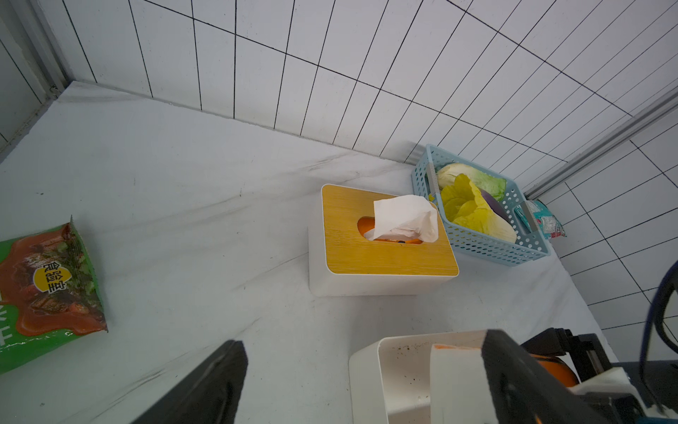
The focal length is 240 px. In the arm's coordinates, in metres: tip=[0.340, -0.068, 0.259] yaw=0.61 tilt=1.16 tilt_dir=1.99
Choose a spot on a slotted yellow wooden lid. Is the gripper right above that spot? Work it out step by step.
Slotted yellow wooden lid: pixel (356, 255)
Spot straight below the gripper: (264, 386)
Gap right in the image ≈ 0.073 m
Gap up in the image ≈ 0.126 m
Image right, in the arm's axes = (cos(yaw), sin(yaw)) = (cos(0.61), sin(0.61)) = (0.820, 0.573)
Image up, in the arm's axes = (-sin(yaw), cos(yaw)) = (-0.573, 0.820)
Move = gap right × image right + gap up × image up = 0.073 × (0.820, 0.573) + 0.126 × (-0.573, 0.820) = (-0.012, 0.145) m
Goal = tip + move = (0.340, -0.068) + (-0.012, 0.145) = (0.328, 0.077) m
Distance to move = √((-0.012)² + 0.145²) = 0.145 m
Lined up (within 0.02 m)? 0.145 ≥ 0.02, so no
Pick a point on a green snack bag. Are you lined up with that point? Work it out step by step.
Green snack bag: pixel (69, 302)
Spot straight below the gripper: (264, 386)
Gap right in the image ≈ -0.195 m
Gap up in the image ≈ 0.057 m
Image right, in the arm's axes = (cos(yaw), sin(yaw)) = (cos(0.61), sin(0.61)) = (0.820, 0.573)
Image up, in the arm's axes = (-sin(yaw), cos(yaw)) = (-0.573, 0.820)
Move = gap right × image right + gap up × image up = -0.195 × (0.820, 0.573) + 0.057 × (-0.573, 0.820) = (-0.193, -0.065) m
Goal = tip + move = (0.340, -0.068) + (-0.193, -0.065) = (0.147, -0.133) m
Distance to move = √((-0.193)² + (-0.065)²) = 0.204 m
Lined up (within 0.02 m)? 0.204 ≥ 0.02, so no
